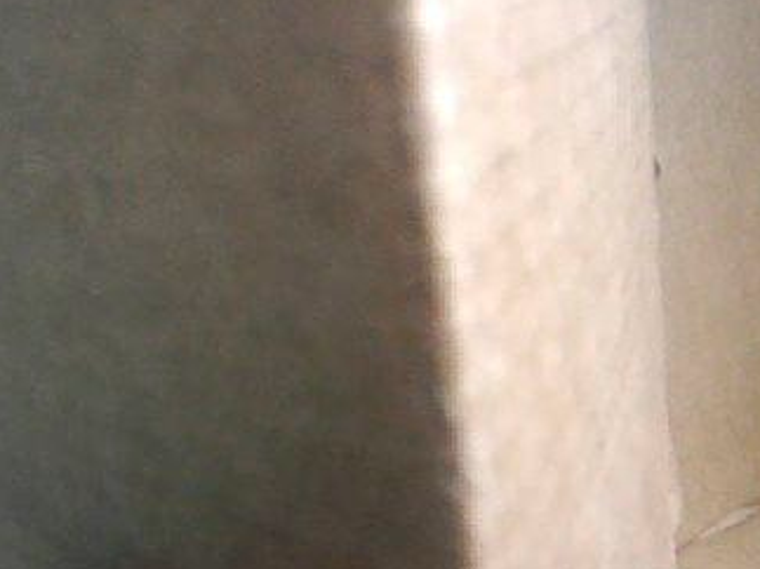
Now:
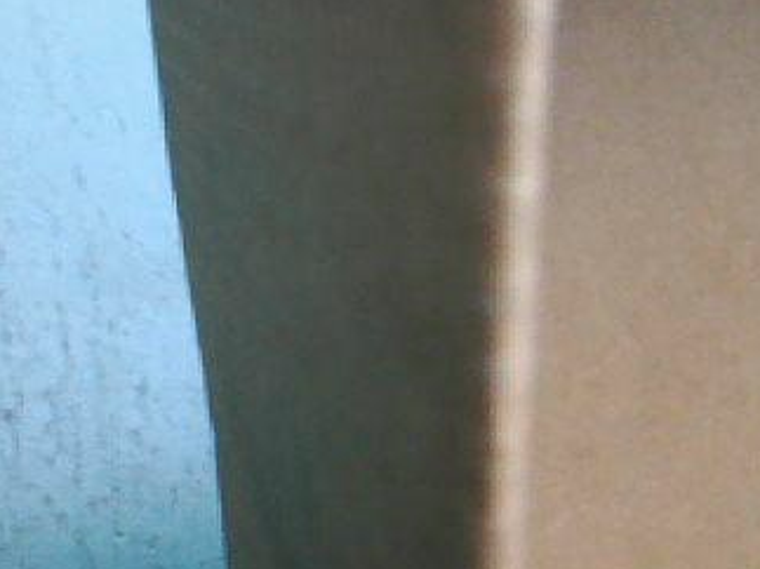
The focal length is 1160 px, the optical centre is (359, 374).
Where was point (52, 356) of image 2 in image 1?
out of view
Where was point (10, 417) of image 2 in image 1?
out of view
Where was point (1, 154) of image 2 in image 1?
out of view
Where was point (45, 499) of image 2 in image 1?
out of view
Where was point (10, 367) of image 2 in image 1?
out of view
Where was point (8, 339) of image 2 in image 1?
out of view
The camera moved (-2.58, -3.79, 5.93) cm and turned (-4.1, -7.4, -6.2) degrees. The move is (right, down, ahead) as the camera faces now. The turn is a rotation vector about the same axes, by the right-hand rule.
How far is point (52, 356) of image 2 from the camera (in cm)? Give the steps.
Same point in image 1: out of view, so can't triangulate
Depth ≈ 35.2 cm
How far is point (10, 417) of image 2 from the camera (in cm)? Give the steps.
Same point in image 1: out of view, so can't triangulate
Depth ≈ 34.1 cm
